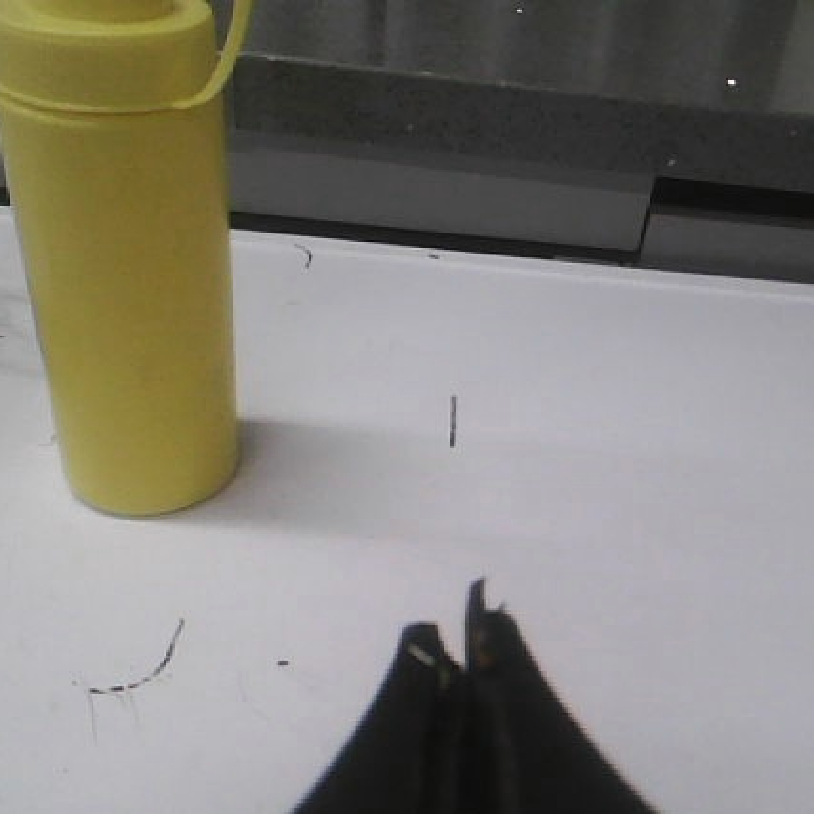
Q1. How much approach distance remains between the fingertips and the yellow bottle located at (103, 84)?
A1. That'd be 15.9 cm.

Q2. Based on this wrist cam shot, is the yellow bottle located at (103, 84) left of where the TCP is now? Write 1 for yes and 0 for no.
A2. 1

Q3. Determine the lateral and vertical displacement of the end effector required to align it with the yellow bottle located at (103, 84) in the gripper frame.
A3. Shift 9.1 cm left and 7.0 cm up.

